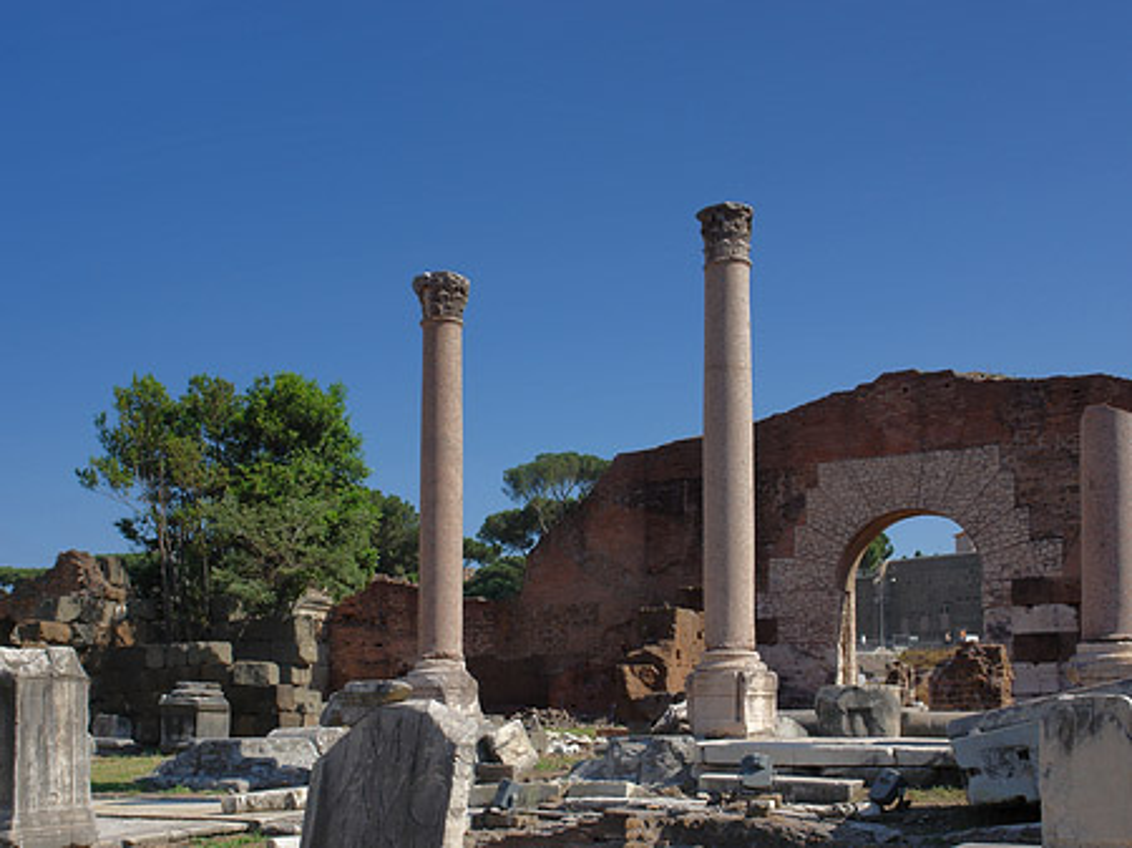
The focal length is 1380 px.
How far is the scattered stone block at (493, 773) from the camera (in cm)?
1284.4
